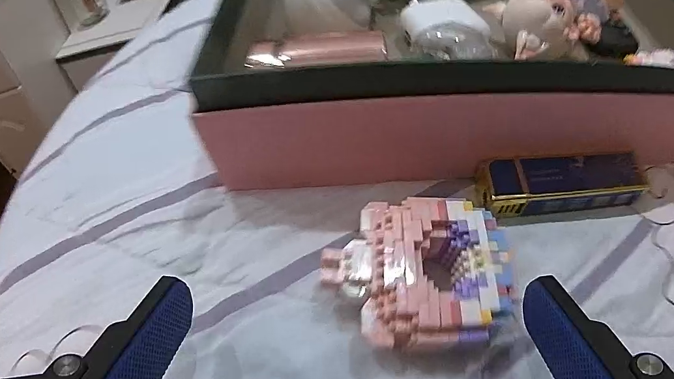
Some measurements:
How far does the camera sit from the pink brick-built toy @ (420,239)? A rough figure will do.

Approximately 12 cm.

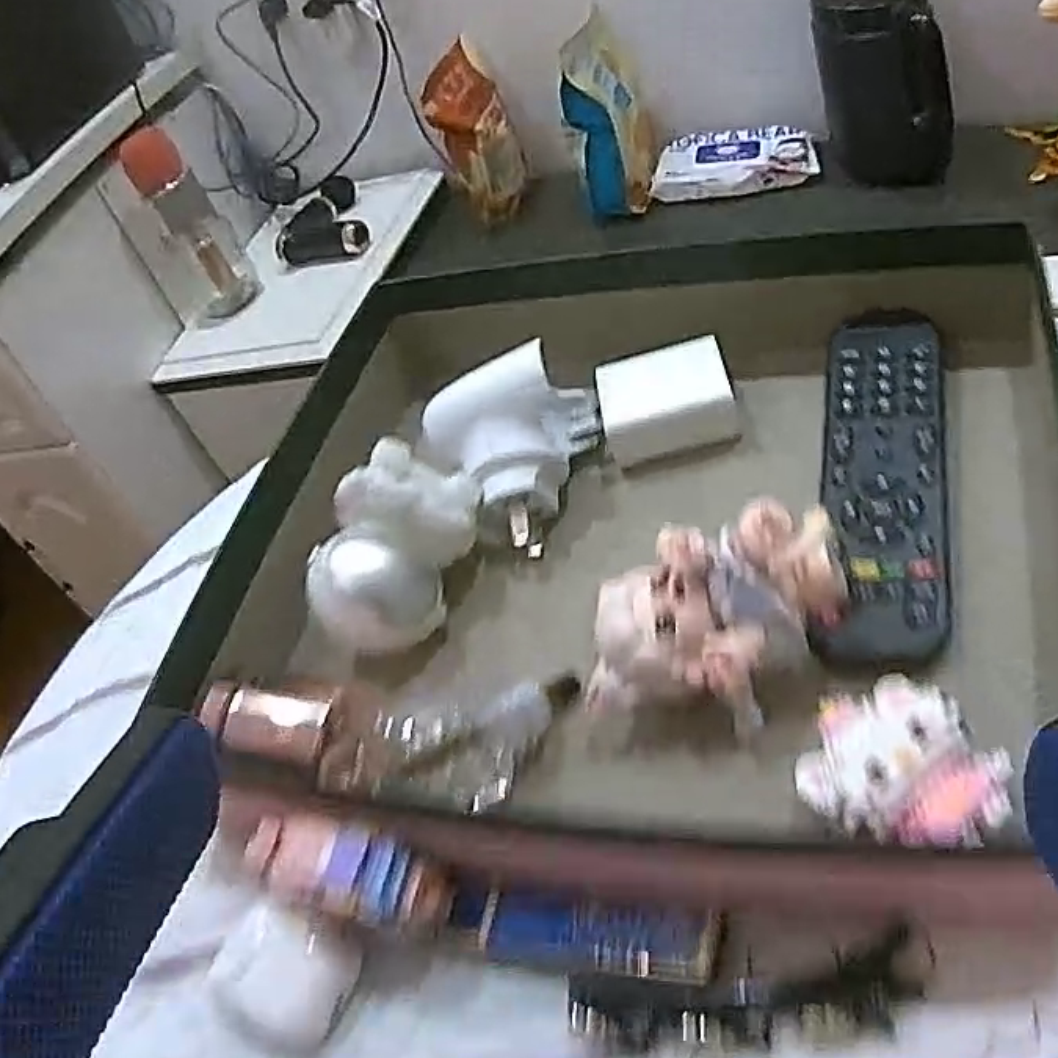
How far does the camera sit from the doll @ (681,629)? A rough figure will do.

Approximately 27 cm.

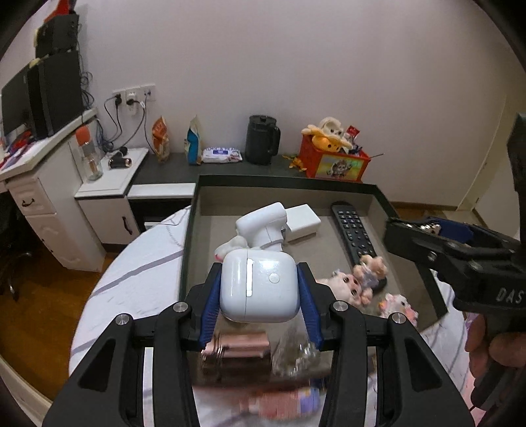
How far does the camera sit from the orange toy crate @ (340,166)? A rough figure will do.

Approximately 93 cm.

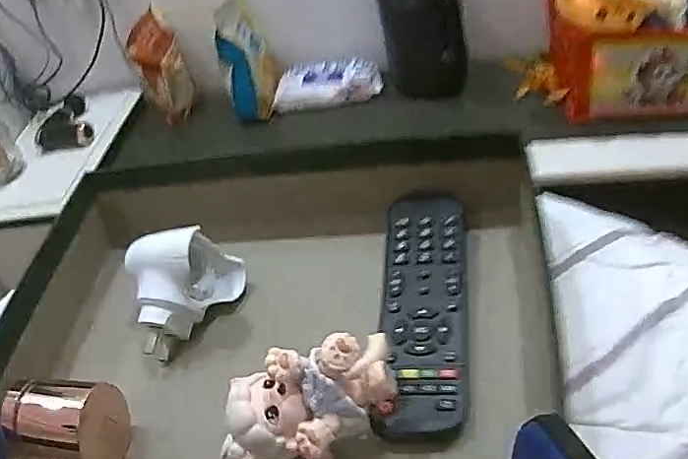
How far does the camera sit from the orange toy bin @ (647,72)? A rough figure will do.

Approximately 77 cm.

